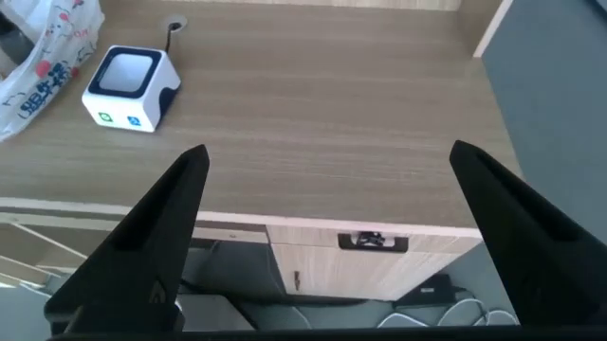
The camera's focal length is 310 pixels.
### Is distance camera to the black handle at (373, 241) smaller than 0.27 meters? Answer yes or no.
no

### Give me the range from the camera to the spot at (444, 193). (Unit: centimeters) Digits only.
40.9

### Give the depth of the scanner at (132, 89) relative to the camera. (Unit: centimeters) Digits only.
43.6

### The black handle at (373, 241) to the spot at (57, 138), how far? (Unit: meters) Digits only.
0.500

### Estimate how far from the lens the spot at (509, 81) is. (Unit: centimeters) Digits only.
160.2

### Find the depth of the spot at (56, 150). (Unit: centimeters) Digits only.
45.0

